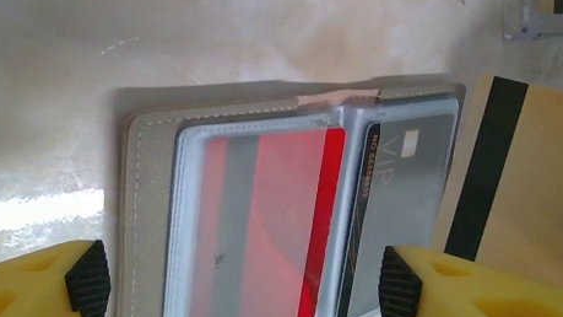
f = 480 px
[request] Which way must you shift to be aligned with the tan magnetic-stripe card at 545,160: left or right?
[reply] right
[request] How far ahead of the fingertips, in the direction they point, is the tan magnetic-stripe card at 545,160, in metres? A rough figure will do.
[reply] 0.09 metres
